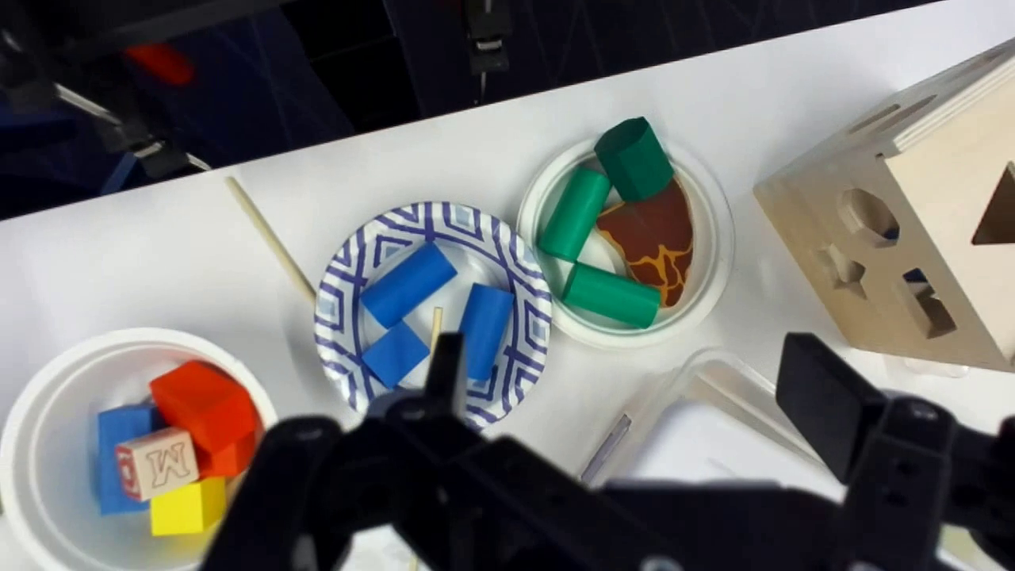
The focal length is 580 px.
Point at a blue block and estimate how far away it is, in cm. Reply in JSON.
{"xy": [109, 479], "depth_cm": 33.8}
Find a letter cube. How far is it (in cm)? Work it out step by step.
Pixel: (162, 464)
Edges: (148, 435), (167, 493)
Size in the image = √((167 - 148)² + (493 - 435)²) = 61 px
Real size ≈ 3.4 cm
Depth = focal length × real size / size in the image = 580 × 3.4 / 61 = 32.3 cm
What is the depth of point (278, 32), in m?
1.18
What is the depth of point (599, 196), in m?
0.39
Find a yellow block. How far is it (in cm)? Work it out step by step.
Pixel: (188, 508)
Edges: (186, 484), (190, 533)
Size in the image = √((190 - 186)² + (533 - 484)²) = 49 px
Real size ≈ 3.0 cm
Depth = focal length × real size / size in the image = 580 × 3.0 / 49 = 35.5 cm
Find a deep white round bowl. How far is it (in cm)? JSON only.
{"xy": [47, 444], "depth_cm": 33.3}
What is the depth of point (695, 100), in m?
0.43
